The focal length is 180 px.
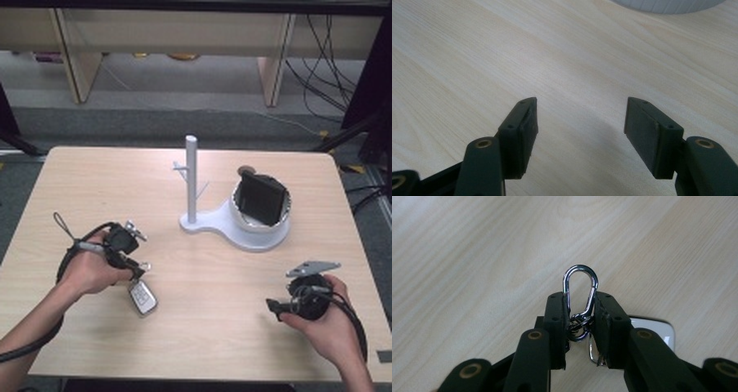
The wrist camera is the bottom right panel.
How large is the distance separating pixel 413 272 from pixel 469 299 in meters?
0.052

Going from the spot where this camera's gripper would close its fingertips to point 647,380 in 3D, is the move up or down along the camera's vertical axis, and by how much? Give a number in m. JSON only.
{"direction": "down", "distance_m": 0.019}

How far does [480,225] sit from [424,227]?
0.154 feet

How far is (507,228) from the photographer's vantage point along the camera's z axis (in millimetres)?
152

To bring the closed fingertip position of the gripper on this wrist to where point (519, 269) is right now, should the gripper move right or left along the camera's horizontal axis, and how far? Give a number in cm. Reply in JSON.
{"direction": "left", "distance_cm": 4.7}

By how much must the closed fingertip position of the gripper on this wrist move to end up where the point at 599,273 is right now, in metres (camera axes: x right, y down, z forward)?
(0.020, -0.025, 0.036)

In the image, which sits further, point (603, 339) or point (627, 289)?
point (627, 289)

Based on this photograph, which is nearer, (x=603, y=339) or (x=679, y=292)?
(x=603, y=339)

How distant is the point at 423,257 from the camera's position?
0.147 metres

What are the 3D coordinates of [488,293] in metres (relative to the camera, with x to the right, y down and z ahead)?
(-0.062, -0.001, 0.144)

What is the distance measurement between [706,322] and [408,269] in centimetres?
25.2

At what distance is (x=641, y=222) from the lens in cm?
15.6

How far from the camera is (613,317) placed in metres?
0.076

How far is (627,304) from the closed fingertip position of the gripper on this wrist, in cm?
5.4

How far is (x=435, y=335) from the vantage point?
13.9 cm

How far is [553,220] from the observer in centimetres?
15.4

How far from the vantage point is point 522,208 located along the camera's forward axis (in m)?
0.154

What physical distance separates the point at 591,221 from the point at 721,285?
0.125 meters

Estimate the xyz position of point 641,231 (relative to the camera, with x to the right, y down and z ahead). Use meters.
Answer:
(0.068, -0.055, 0.155)

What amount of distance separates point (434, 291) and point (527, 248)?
0.083 meters

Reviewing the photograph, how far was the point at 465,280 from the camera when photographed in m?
0.145

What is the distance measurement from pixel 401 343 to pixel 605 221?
19.4 cm

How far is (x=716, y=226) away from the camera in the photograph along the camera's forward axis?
0.158 metres

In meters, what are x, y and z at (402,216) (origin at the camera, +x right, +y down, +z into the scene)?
(-0.139, -0.066, 0.150)
